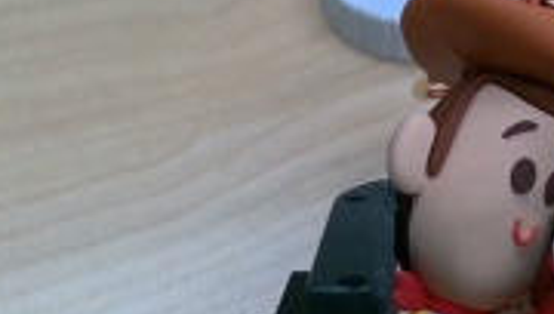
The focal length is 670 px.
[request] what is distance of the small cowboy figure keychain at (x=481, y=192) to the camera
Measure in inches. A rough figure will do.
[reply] 4
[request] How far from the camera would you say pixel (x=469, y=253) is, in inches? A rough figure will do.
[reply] 4
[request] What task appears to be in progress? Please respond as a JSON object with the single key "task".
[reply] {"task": "apparently grasping or handling a small cowboy figure above a wooden surface"}
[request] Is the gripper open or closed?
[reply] It cannot be determined with certainty, because too little of the gripper is in view.
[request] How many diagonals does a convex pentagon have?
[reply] Five diagonals.
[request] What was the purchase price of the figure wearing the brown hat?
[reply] The purchase price cannot be determined from the photo.
